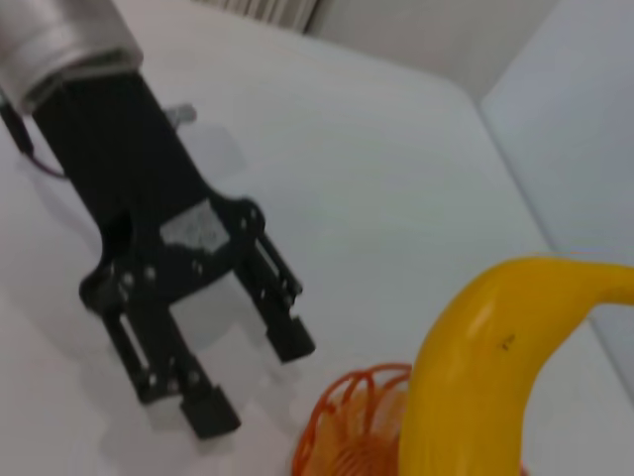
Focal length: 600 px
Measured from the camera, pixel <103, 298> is 216 millimeters away.
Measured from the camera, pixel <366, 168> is 475 millimeters away.
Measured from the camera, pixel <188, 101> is 440 millimeters away.
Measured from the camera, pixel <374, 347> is 355 millimeters away.
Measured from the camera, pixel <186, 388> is 225 millimeters away.
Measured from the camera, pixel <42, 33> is 213 millimeters away.
